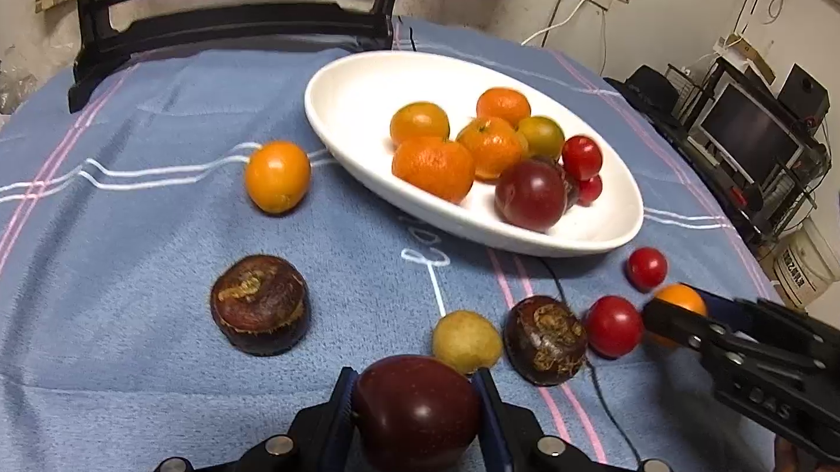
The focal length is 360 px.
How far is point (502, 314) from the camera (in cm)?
17.3
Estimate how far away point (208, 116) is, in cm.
22.2
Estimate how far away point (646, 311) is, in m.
0.165
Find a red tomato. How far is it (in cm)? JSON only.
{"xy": [613, 326], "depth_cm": 16.0}
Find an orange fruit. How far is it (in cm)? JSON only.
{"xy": [678, 299], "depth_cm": 16.1}
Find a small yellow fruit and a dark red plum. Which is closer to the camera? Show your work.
Small yellow fruit: at (466, 340), depth ≈ 13.7 cm
Dark red plum: at (417, 415), depth ≈ 9.0 cm
Comparison: 9.0 < 13.7
Closer: dark red plum
